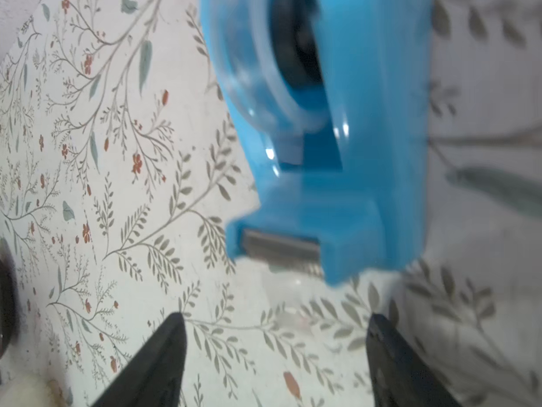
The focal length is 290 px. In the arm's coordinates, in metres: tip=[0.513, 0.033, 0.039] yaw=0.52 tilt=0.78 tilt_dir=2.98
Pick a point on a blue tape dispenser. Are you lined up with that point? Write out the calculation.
Blue tape dispenser: pixel (318, 88)
Going straight down, the gripper lands at: (316, 304)
Error right in the image ≈ 0.020 m
Error up in the image ≈ 0.069 m
Image right, in the arm's axes = (cos(yaw), sin(yaw)) = (cos(0.52), sin(0.52)) = (0.868, 0.497)
Image up, in the arm's axes = (-sin(yaw), cos(yaw)) = (-0.497, 0.868)
Move = error right · image right + error up · image up = 0.020 · (0.868, 0.497) + 0.069 · (-0.497, 0.868) = (-0.017, 0.070) m
Target = tip + move = (0.513, 0.033) + (-0.017, 0.070) = (0.496, 0.103) m
Length of the move = √((-0.017)² + 0.070²) = 0.072 m
Lined up (within 0.02 m)? 0.072 ≥ 0.02, so no
